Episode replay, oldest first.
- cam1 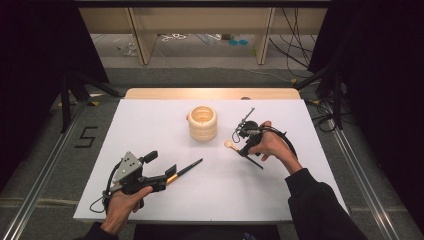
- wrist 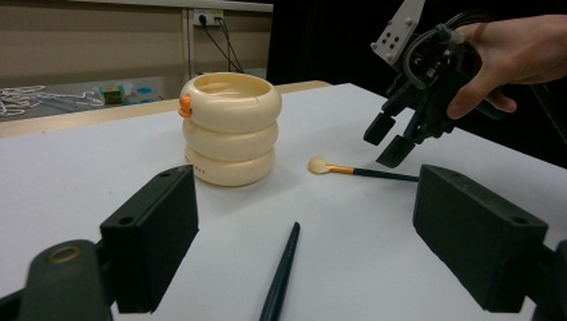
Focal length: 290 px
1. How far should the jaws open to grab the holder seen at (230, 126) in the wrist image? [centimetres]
9.7cm
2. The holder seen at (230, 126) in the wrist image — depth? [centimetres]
26.8cm
